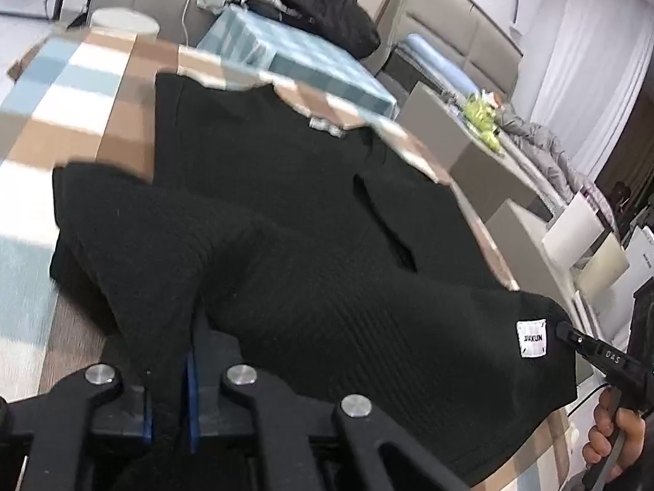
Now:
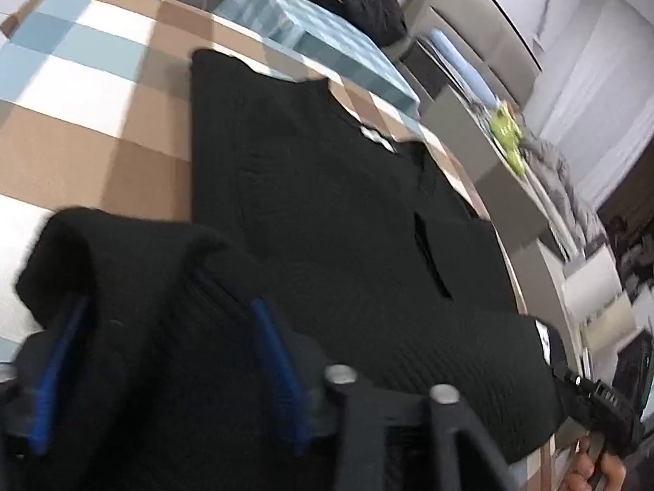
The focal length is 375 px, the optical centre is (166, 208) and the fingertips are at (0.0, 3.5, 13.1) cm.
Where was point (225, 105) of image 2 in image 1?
[178, 111]
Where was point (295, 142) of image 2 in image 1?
[246, 137]
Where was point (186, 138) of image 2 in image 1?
[152, 137]
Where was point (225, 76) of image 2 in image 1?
[177, 89]
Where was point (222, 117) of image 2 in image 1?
[178, 116]
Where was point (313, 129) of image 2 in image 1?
[262, 126]
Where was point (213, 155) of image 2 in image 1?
[170, 149]
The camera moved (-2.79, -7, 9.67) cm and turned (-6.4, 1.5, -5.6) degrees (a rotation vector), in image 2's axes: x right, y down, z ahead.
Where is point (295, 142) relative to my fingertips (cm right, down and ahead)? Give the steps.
Same point in image 1: (246, 137)
Lens distortion: too large to triangulate
Estimated depth: about 28.6 cm
Right of the camera: about 10.4 cm
Down from the camera: about -5.3 cm
Offset = (right, down, depth) - fingertips = (10.4, -5.3, 28.6) - (0.0, 3.5, 13.1) = (10.4, -8.8, 15.5) cm
If I closed now, would that point be between the fingertips? no
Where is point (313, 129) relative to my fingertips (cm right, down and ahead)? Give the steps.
Same point in image 1: (262, 126)
Lens distortion: too large to triangulate
Estimated depth: about 31.4 cm
Right of the camera: about 13.2 cm
Down from the camera: about -7.1 cm
Offset = (right, down, depth) - fingertips = (13.2, -7.1, 31.4) - (0.0, 3.5, 13.1) = (13.2, -10.6, 18.3) cm
If I closed now, would that point be between the fingertips? no
